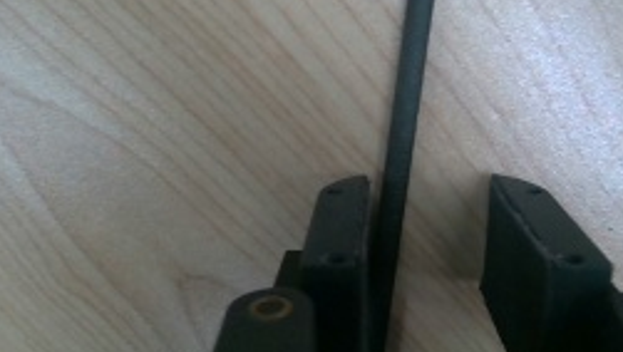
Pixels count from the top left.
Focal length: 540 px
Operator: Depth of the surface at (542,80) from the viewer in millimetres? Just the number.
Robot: 100
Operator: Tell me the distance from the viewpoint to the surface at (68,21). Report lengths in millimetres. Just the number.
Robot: 111
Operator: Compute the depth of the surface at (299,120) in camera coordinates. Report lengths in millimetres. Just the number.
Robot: 108
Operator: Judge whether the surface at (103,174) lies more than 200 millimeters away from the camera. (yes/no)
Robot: No.
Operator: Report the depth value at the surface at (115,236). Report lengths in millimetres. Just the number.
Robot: 116
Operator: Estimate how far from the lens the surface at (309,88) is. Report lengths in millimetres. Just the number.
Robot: 107
